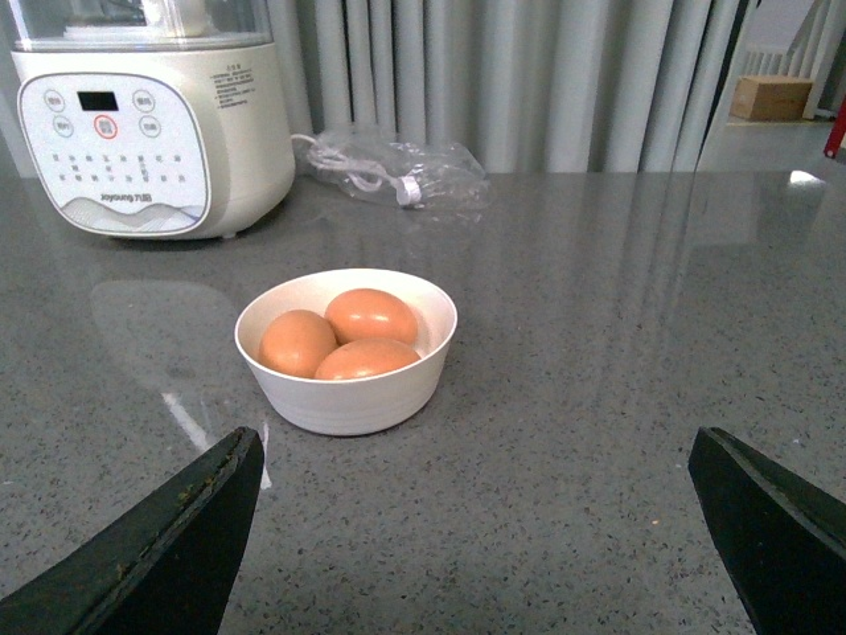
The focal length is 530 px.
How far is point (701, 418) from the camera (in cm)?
28.1
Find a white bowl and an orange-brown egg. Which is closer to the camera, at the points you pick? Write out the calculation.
White bowl: pixel (350, 406), depth ≈ 24.6 cm
Orange-brown egg: pixel (360, 314), depth ≈ 30.2 cm
Depths: 24.6 < 30.2
Closer to the camera: white bowl
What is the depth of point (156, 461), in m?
0.256
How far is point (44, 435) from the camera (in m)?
0.273
